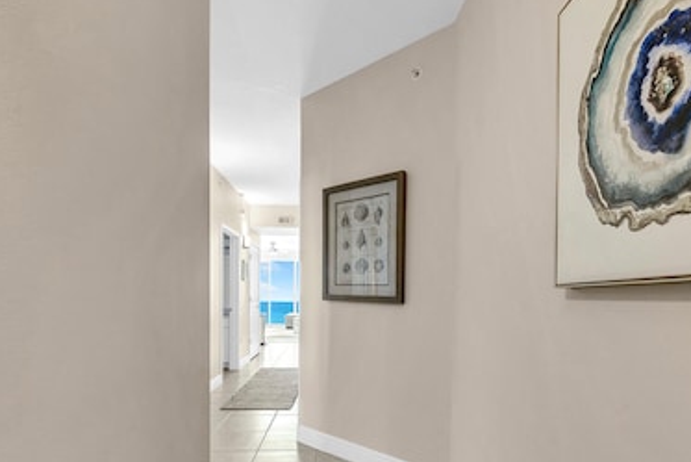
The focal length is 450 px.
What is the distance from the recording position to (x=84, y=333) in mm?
919

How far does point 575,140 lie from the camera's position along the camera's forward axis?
1219 millimetres

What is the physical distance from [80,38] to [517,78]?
1368 mm

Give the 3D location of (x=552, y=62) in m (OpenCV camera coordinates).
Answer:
(0.63, -0.49, 1.43)

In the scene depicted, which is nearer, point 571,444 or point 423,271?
point 571,444

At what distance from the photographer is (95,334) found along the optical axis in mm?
962

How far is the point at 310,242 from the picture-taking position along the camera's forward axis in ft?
10.8

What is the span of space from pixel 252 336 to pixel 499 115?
6775 mm

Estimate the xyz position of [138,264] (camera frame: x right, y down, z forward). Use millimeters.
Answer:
(-557, 100, 1204)

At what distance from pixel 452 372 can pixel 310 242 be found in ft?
4.85

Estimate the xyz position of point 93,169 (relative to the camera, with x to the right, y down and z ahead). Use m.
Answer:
(-0.55, -0.12, 1.01)

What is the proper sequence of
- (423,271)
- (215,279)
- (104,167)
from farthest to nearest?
(215,279)
(423,271)
(104,167)

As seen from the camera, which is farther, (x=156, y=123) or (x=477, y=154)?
(x=477, y=154)

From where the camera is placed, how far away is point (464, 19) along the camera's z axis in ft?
7.78

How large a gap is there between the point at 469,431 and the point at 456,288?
0.70 metres

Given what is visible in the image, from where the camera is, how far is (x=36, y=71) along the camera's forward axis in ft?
2.74

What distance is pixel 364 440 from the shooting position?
8.82ft

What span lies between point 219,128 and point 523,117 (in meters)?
3.15

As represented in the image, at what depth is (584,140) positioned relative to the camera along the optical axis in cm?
117

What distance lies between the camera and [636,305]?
0.94m

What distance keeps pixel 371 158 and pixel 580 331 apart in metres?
1.94

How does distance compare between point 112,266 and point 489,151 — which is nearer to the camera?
point 112,266

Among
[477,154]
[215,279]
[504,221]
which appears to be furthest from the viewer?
[215,279]
